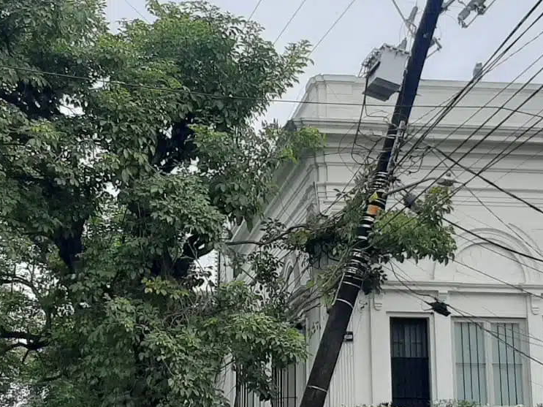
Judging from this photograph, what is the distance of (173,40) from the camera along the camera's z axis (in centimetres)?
1633

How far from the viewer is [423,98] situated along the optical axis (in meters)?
19.8

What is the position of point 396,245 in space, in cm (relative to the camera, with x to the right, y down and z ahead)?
(181, 60, 1547)

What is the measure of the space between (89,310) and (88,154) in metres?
2.28

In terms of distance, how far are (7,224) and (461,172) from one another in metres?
8.29

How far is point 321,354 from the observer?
48.9 feet

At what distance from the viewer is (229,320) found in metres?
15.3

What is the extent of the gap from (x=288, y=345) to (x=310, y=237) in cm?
218

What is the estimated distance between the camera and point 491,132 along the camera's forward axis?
1623cm

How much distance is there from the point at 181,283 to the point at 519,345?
6.59m

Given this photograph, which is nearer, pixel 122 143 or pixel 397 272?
pixel 122 143

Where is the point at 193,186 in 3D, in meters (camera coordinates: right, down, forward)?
(-1.11, -0.24, 15.27)

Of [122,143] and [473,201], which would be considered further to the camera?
[473,201]

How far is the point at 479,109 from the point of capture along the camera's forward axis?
19.0m

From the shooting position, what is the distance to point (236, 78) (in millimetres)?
16794

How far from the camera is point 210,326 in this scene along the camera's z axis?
15.3 meters

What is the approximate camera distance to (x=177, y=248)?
15363 mm

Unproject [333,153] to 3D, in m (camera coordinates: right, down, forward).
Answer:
(1.11, -0.90, 19.21)

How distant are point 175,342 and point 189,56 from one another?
14.9 feet

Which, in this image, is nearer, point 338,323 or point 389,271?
point 338,323

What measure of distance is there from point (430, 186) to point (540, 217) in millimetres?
3813
